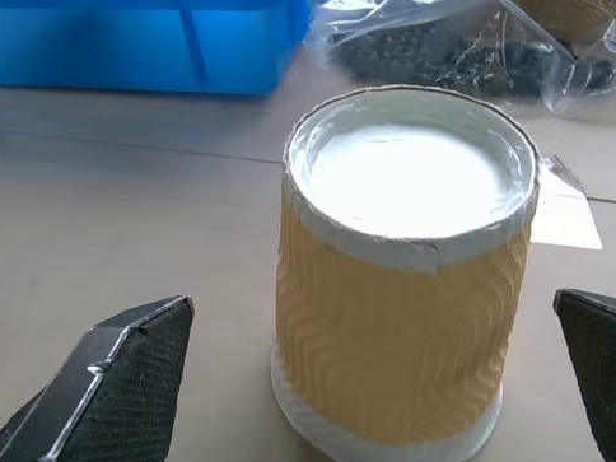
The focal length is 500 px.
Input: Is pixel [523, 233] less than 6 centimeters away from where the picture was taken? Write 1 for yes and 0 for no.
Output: 0
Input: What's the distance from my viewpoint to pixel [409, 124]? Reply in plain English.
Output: Pixel [409, 124] lies at roughly 12.3 centimeters from the camera.
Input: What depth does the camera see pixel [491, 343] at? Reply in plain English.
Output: The range from the camera to pixel [491, 343] is 11.4 centimeters.
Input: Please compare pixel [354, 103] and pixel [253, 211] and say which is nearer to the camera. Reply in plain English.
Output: Comparing pixel [354, 103] with pixel [253, 211], the nearer to the camera is pixel [354, 103].
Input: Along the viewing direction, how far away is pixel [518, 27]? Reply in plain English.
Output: From the viewpoint of this photo, pixel [518, 27] is 24.8 centimeters away.
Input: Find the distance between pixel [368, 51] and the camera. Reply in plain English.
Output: The estimated depth of pixel [368, 51] from the camera is 26.4 centimeters.
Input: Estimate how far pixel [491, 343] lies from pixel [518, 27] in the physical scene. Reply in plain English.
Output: Pixel [518, 27] and pixel [491, 343] are 19.5 centimeters apart.
